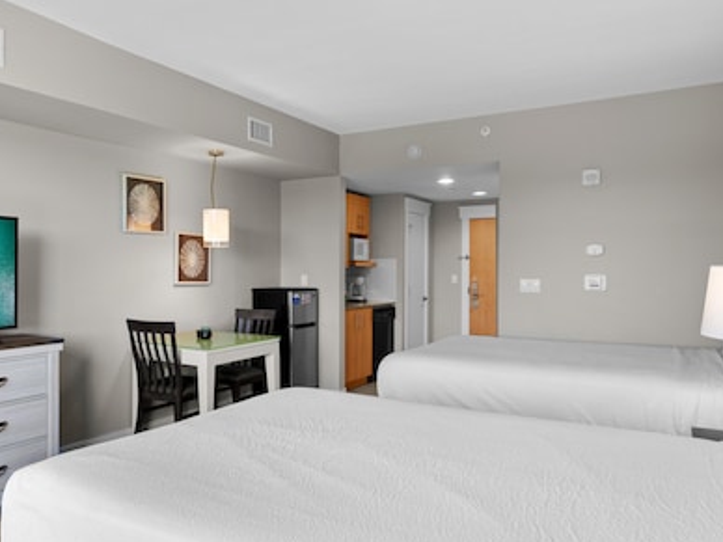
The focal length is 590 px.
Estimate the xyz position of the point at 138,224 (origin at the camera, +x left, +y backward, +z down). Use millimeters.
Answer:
(1652, -4169, -347)

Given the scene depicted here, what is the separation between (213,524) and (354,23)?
2.57 meters

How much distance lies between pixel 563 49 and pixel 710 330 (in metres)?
1.89

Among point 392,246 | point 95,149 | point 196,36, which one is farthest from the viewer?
point 392,246

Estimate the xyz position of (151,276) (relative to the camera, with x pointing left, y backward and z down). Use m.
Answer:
(1.60, -4.31, 0.04)

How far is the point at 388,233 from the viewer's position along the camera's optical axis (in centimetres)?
716

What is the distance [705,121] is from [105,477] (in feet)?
14.7

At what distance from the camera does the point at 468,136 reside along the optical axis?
16.5 feet

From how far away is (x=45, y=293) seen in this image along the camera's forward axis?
350cm

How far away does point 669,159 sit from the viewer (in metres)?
4.47

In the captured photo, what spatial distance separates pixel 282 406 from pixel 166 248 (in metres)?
2.64

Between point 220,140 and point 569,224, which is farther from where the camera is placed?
point 569,224

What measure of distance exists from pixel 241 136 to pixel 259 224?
4.57 feet

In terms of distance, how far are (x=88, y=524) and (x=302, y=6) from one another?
7.88 feet

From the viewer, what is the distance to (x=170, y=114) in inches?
141

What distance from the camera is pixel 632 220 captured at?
4566mm

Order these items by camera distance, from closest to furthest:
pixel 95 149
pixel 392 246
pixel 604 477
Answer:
pixel 604 477 < pixel 95 149 < pixel 392 246

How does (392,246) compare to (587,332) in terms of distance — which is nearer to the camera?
(587,332)

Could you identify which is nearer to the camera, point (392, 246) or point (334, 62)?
point (334, 62)

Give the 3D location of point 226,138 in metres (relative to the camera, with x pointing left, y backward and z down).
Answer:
(0.97, -4.07, -0.94)

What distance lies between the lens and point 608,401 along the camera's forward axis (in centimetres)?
295

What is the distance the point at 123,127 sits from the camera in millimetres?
3511

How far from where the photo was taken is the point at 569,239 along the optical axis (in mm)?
4749
